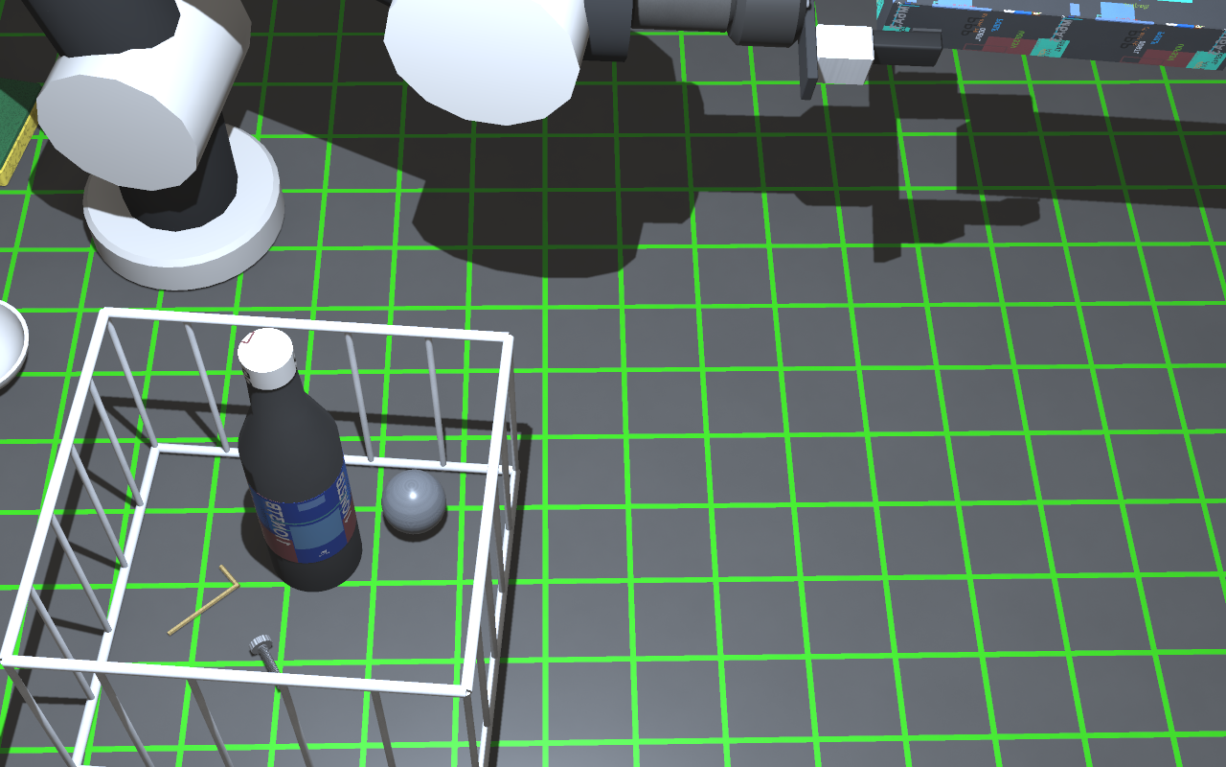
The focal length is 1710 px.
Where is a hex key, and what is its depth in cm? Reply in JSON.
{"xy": [210, 603], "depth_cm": 110.7}
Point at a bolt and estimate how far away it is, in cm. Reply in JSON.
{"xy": [262, 649], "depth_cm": 108.2}
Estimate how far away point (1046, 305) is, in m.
1.260
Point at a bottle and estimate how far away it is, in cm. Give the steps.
Pixel: (295, 470)
Edges: (244, 470), (341, 449)
Apparent span = sqrt((341 - 244)^2 + (470 - 449)^2) = 99 px
Actual span: about 5.8 cm
Distance from the camera = focal length * actual span / apparent span = 1710 * 5.8 / 99 = 100.2 cm
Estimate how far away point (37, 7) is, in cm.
107.1
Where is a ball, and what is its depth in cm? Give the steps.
Pixel: (414, 501)
Edges: (381, 501), (445, 501)
Apparent span = 445 - 381 = 64 px
Actual span: about 4.2 cm
Distance from the camera = focal length * actual span / apparent span = 1710 * 4.2 / 64 = 112.2 cm
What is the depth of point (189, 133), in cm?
111.5
